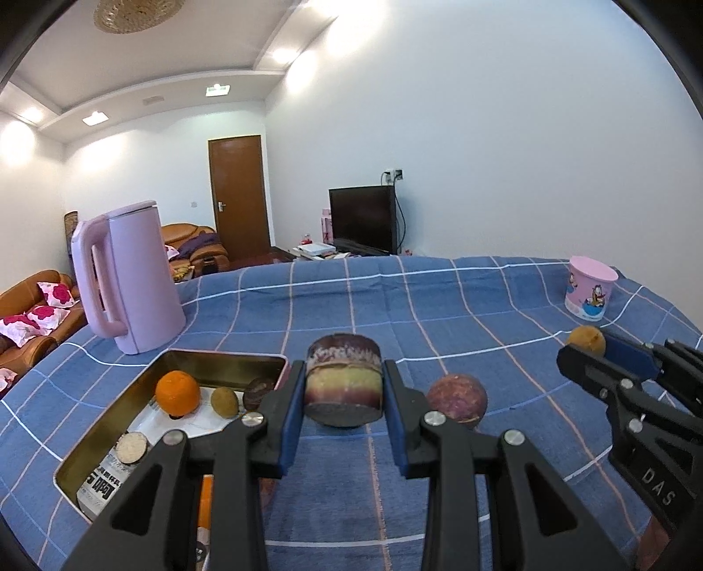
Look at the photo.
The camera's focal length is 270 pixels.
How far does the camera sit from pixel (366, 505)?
approximately 0.14 m
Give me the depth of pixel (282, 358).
approximately 0.22 m
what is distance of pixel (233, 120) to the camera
approximately 3.35 m
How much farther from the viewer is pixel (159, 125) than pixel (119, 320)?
approximately 2.45 m
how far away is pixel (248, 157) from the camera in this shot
approximately 3.71 m
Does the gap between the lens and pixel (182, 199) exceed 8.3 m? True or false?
false
